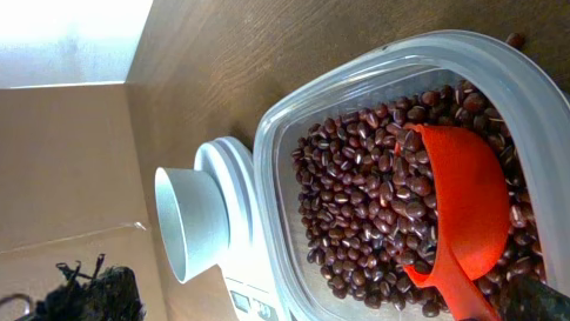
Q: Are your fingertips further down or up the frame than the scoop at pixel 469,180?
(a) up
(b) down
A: (b) down
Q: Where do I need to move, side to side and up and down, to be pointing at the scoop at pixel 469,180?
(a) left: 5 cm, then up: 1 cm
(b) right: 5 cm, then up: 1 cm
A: (b) right: 5 cm, then up: 1 cm
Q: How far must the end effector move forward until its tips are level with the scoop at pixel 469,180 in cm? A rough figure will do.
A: 4 cm
